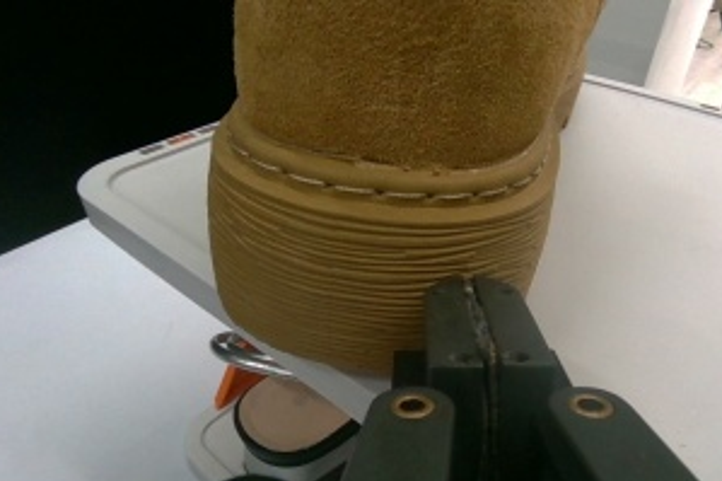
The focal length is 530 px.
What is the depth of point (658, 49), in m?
1.35
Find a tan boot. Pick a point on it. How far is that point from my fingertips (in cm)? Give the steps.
Where the fingertips would meet: pixel (463, 320), depth ≈ 11.2 cm
Tan boot: pixel (385, 165), depth ≈ 9.0 cm
Ahead = object depth − fingertip depth = 9.0 − 11.2 = -2.2 cm
Right of the fingertips ≈ -1.5 cm
Down from the fingertips ≈ -2.8 cm
Straight-line distance = √(ahead² + right² + down²) = √((-2.2)² + (-1.5)² + (-2.8)²) = 3.9 cm
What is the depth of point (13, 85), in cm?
87.1
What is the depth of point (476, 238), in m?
0.10
